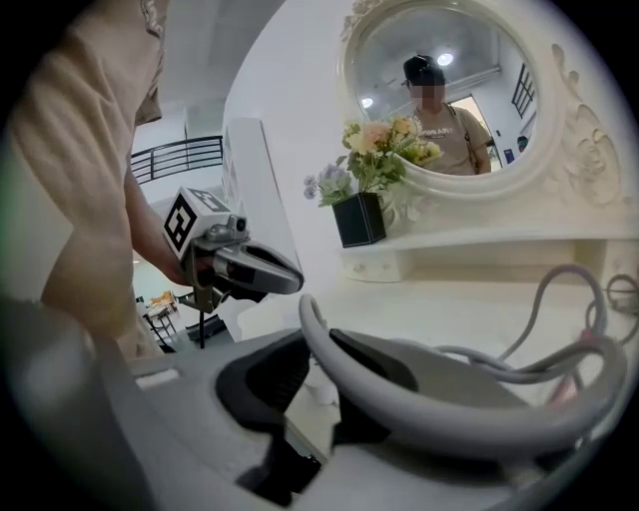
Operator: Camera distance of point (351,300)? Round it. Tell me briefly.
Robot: 31 cm, roughly.
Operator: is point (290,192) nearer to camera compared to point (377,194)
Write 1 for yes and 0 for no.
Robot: 0
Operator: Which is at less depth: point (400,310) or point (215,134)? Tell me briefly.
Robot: Looks like point (400,310).
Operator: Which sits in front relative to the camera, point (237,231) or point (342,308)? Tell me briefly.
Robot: Point (237,231) is nearer.
